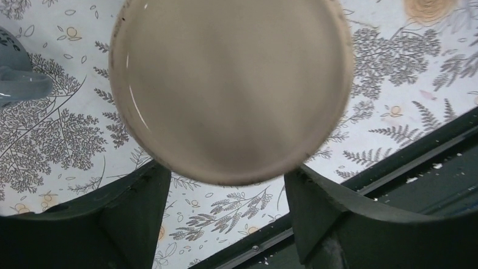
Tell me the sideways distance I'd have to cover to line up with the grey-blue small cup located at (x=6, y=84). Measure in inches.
left: 5.4 inches

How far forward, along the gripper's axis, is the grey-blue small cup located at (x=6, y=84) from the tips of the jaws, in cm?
4.1 centimetres

